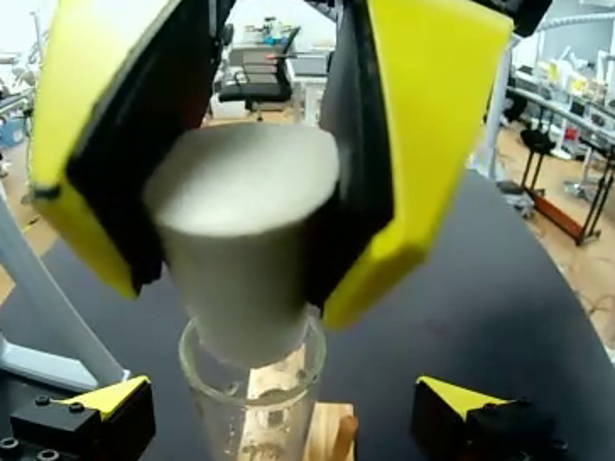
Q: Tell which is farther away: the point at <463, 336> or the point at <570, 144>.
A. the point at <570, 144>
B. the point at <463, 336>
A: A
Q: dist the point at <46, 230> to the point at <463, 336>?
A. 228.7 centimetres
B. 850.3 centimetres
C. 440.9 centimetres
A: A
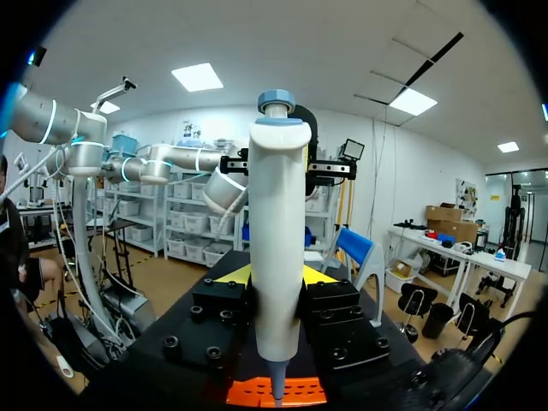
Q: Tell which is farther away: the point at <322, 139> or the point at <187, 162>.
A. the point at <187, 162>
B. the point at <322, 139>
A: B
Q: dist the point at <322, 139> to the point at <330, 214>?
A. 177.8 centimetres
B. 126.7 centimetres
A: B
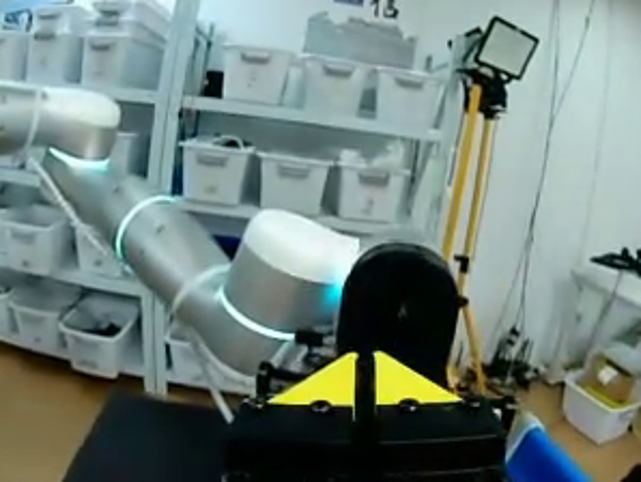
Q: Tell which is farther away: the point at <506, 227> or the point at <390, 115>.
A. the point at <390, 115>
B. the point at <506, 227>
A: B
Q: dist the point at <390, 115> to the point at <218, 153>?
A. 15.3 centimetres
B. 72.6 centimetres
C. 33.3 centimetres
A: B
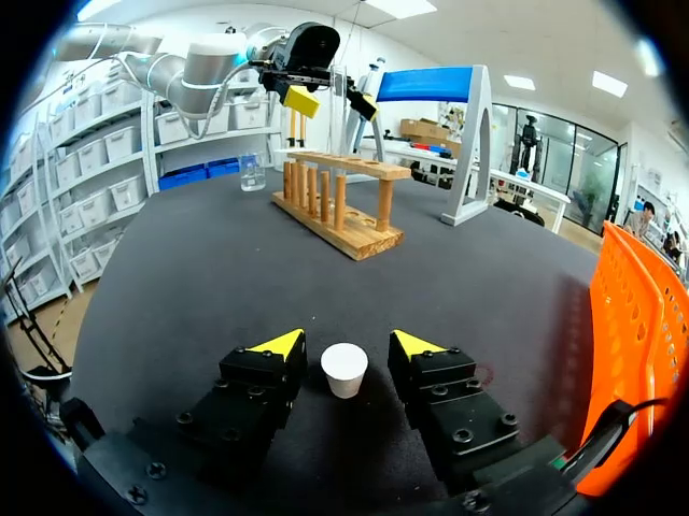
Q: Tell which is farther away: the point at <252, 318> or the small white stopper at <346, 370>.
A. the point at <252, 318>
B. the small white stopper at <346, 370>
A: A
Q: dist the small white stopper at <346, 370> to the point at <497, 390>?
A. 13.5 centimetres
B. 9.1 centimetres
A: B
